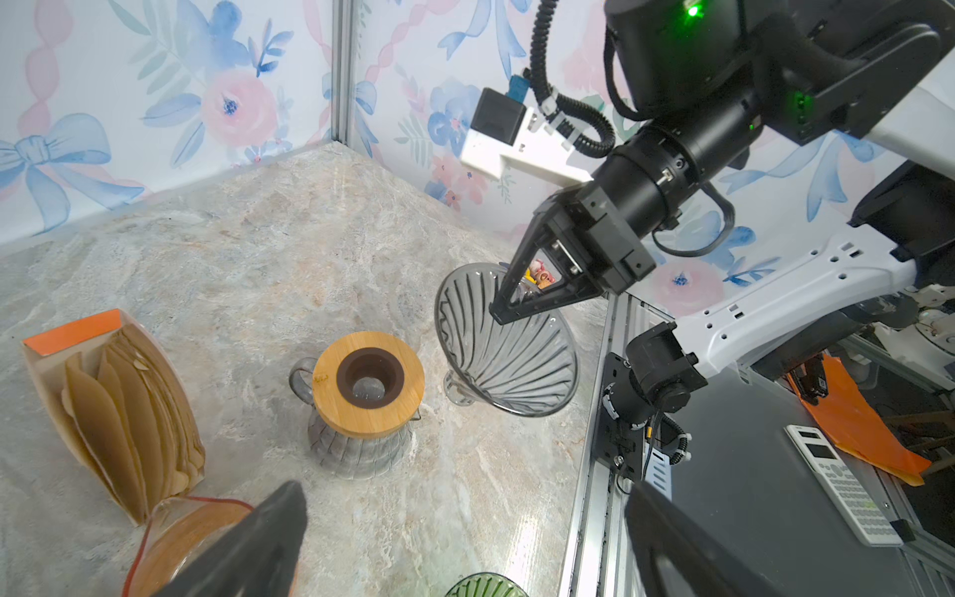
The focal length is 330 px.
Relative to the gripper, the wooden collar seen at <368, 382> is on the left.
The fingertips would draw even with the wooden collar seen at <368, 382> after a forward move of 8.0 in.
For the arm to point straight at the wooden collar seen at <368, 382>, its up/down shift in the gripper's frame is 4.9 in down.
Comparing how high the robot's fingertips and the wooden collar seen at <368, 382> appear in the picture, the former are lower.
